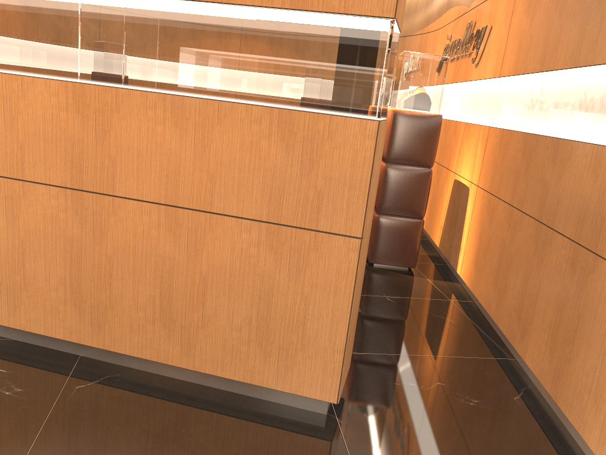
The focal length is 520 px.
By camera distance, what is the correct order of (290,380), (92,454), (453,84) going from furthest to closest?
1. (453,84)
2. (290,380)
3. (92,454)

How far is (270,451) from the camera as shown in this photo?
2293 millimetres

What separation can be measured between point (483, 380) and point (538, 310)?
533 mm

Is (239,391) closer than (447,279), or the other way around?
(239,391)

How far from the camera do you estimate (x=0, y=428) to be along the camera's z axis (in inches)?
87.9

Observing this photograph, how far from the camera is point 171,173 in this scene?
2463 millimetres

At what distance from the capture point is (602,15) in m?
2.79

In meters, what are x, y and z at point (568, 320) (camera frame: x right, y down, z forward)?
(1.39, 0.49, 2.75)

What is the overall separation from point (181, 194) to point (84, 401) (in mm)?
1079

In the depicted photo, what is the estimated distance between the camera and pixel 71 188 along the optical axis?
2.60 m

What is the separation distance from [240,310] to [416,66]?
3087mm

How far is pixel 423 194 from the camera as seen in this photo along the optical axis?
16.0 feet

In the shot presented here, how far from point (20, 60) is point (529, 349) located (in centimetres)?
320

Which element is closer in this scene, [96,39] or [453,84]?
[96,39]

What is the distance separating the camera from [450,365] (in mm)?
3279

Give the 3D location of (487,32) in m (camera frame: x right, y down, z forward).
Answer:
(1.67, -1.77, 4.77)

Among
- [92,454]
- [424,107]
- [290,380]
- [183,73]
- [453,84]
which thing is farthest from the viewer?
[453,84]

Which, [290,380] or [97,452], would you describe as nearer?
[97,452]

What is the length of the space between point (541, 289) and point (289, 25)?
83.0 inches

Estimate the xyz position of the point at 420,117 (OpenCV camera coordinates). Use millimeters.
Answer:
(1055, -991, 4713)

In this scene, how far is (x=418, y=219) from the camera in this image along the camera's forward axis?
4958mm

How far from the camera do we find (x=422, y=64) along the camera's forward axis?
183 inches

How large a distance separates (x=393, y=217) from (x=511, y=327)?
1.74 metres
